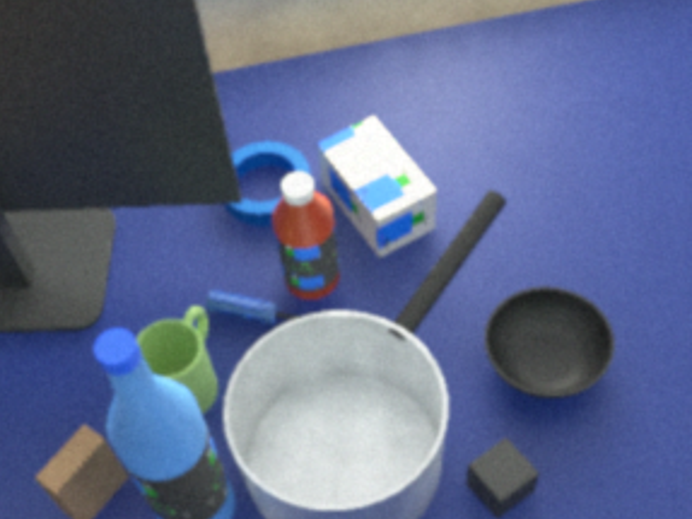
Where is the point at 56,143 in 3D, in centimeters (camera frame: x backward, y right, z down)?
(-94.7, -27.6, -10.8)

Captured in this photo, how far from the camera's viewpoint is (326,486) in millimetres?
934

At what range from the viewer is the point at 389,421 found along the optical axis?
97.3 centimetres

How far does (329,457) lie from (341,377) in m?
0.091

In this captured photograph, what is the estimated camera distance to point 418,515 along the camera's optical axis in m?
0.905

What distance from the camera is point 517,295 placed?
1.013m

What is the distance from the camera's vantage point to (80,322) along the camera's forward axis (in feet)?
3.480

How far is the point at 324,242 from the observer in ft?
3.294

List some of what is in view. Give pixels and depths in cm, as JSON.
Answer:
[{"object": "box", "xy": [83, 476], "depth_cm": 88.3}, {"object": "bottle", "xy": [165, 442], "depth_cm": 75.7}, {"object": "pot", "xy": [348, 416], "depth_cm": 97.9}]

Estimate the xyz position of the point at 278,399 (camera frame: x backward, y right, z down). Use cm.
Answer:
(-99.2, -6.9, 14.4)

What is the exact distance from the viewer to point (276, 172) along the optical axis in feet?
3.884

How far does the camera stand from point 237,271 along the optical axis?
1101 mm
